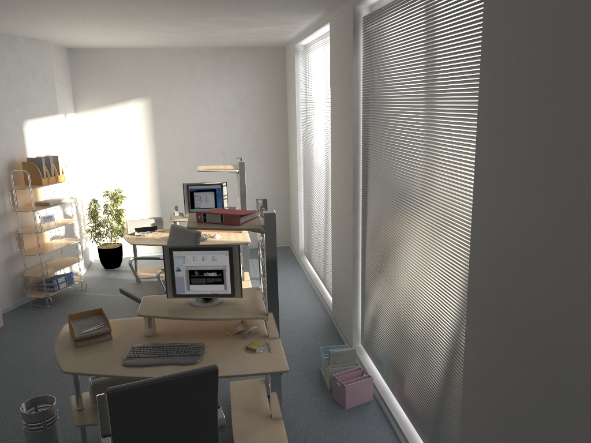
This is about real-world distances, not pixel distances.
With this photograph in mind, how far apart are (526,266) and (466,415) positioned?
961 mm

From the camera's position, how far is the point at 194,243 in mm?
4828

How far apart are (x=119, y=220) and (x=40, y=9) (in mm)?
3481

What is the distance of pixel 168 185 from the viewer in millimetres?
7583

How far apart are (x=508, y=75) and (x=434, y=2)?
971mm

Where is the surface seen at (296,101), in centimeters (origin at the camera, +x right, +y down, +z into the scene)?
(2, -160, 682)

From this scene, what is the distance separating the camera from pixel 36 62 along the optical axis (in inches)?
237

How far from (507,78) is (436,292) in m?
1.35

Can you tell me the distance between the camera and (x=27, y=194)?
589 centimetres

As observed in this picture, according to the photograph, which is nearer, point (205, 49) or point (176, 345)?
point (176, 345)

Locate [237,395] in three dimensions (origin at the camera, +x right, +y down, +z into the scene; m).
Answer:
(-0.42, 1.27, 3.75)

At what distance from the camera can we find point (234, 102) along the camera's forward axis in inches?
294

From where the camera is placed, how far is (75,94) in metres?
7.10

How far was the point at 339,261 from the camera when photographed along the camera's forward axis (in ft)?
16.1

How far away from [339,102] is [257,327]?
7.21ft

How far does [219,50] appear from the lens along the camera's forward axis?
7278 mm

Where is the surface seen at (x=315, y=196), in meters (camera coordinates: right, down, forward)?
(0.25, -0.31, 6.23)

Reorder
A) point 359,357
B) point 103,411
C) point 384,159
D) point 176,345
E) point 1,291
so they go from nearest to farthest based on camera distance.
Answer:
1. point 103,411
2. point 176,345
3. point 384,159
4. point 359,357
5. point 1,291

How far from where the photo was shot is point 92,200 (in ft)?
22.3

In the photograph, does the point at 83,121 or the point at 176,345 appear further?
the point at 83,121

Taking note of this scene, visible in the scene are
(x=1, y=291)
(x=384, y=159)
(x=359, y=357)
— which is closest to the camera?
(x=384, y=159)

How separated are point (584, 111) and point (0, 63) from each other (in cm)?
585

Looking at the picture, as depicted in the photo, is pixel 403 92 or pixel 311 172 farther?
pixel 311 172
